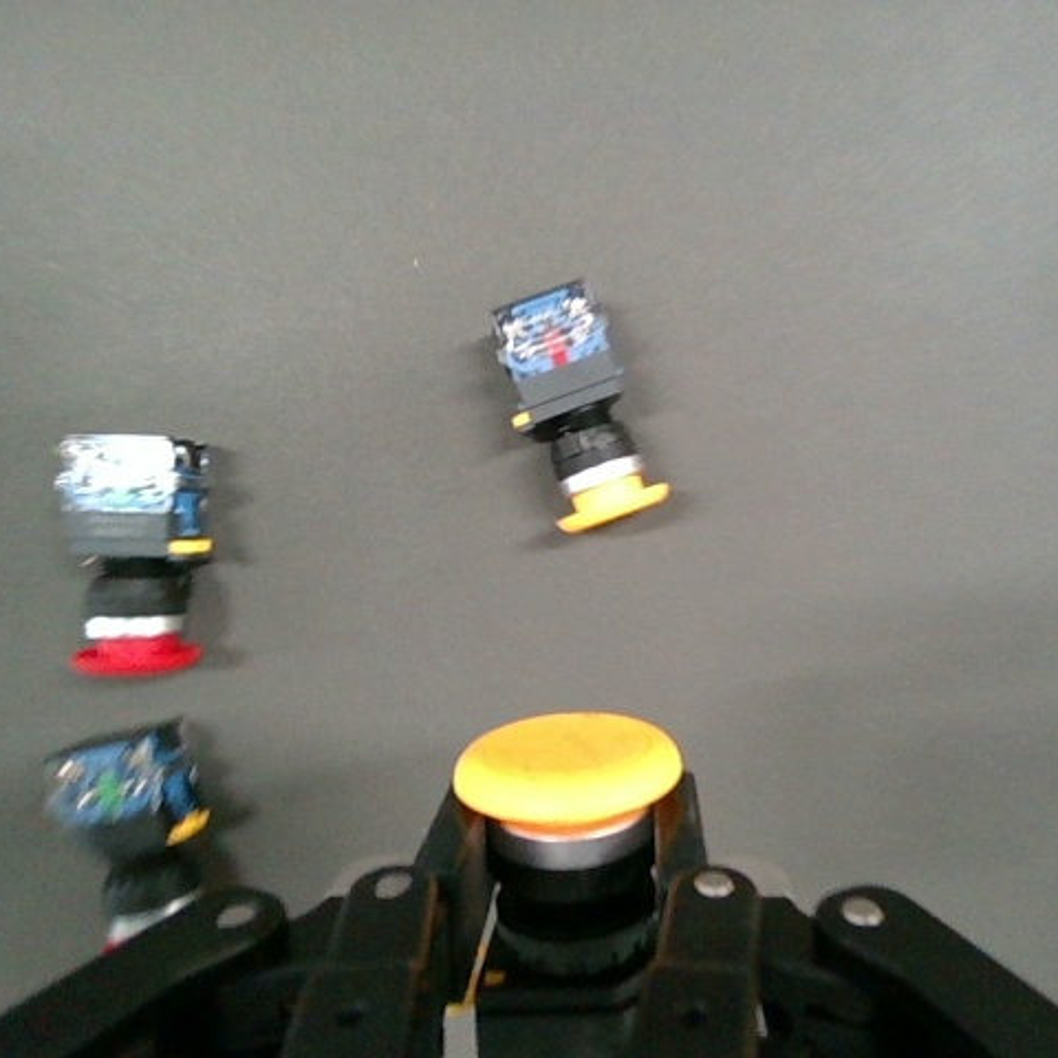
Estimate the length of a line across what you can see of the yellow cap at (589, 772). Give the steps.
True size ≈ 3.9 cm
Opposite edges: (455, 772), (682, 772)
Apparent size = 682 - 455 = 227 px
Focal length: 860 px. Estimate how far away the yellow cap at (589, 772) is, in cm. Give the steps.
Depth = focal length * true size / apparent size = 860 * 3.9 / 227 = 14.8 cm
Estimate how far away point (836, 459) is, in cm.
31.3
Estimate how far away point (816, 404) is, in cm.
31.1
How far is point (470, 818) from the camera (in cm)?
14.2
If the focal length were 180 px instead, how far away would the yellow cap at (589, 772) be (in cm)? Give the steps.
Depth = focal length * true size / apparent size = 180 * 3.9 / 227 = 3.1 cm
